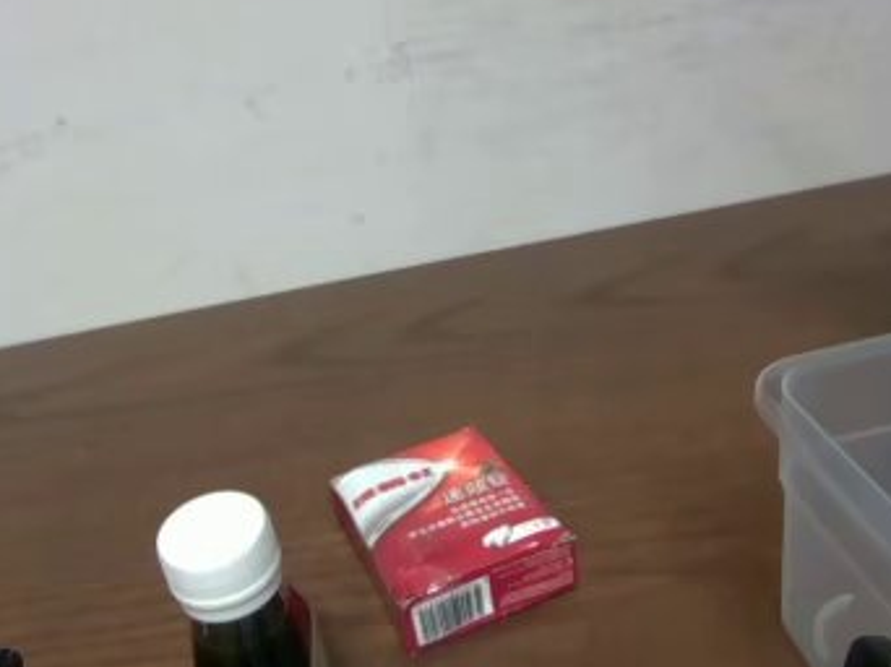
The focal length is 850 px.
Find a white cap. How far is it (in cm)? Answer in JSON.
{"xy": [217, 543], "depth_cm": 22.0}
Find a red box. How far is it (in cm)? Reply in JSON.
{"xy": [462, 540], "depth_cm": 31.7}
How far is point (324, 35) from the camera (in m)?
0.53
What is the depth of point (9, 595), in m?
0.38
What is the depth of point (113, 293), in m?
0.60
